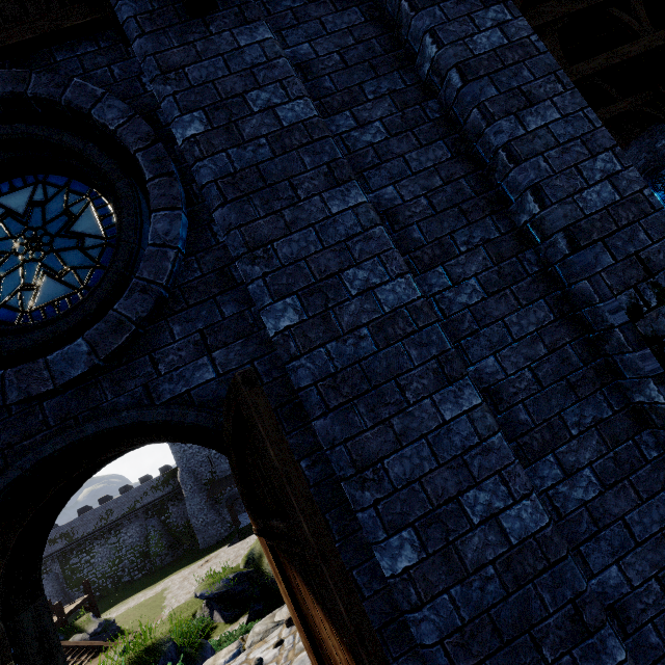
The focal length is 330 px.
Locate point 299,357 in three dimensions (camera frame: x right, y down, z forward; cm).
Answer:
(-20, 15, 200)

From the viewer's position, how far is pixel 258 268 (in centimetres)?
210

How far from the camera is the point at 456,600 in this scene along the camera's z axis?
1.78 meters

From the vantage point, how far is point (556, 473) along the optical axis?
223cm

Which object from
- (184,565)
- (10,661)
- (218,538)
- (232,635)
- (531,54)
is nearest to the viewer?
(10,661)

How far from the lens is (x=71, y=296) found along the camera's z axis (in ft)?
8.54

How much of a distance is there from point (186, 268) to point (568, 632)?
10.6 ft

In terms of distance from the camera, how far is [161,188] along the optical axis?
246 cm

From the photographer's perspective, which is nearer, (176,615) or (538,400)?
(538,400)

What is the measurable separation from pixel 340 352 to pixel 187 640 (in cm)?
1057

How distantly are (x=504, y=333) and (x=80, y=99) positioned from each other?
3.68 m

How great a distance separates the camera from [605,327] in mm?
2291

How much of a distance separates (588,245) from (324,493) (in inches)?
96.3

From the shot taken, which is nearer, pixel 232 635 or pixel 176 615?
pixel 232 635

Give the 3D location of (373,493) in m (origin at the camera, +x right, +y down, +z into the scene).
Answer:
(0.23, 0.90, 1.87)

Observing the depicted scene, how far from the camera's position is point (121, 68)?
2.79 meters

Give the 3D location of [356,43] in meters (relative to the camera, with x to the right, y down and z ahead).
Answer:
(0.21, -2.50, 2.87)

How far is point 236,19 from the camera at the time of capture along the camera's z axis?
248cm

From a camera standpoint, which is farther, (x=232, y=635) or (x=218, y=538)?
(x=218, y=538)

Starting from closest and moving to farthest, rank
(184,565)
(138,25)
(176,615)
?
1. (138,25)
2. (176,615)
3. (184,565)

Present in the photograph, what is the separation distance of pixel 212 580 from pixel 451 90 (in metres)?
20.8

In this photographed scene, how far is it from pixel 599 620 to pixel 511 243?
2.37 meters

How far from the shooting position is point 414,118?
2.74 meters
